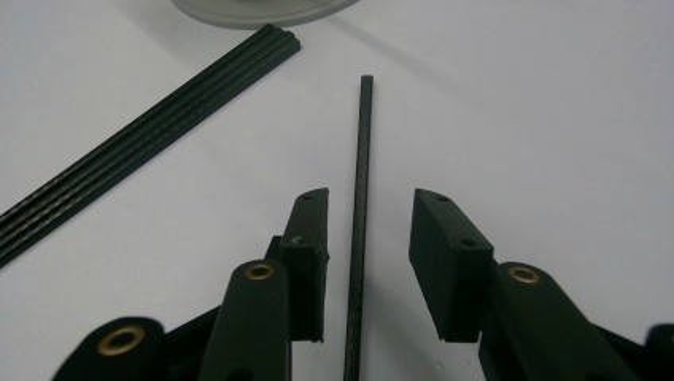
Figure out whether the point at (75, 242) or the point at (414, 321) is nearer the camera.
The point at (414, 321).
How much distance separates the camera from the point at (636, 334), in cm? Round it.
12 centimetres.
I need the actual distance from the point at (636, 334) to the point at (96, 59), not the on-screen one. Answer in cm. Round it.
29 centimetres.
